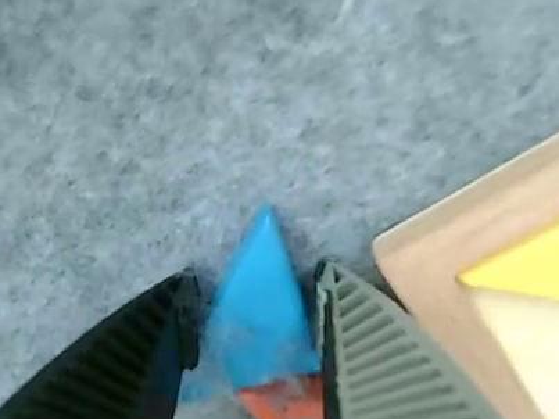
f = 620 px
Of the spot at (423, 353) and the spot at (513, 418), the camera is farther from the spot at (513, 418).
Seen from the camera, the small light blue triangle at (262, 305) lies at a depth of 4.6 inches.
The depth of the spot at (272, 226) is 4.5 inches.
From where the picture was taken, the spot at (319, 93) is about 4.2 inches away.
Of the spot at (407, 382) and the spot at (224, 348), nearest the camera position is the spot at (407, 382).
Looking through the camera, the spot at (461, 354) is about 4.7 inches away.
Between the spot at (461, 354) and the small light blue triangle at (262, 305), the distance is 1.5 inches.
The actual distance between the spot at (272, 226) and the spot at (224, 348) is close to 1.0 inches.
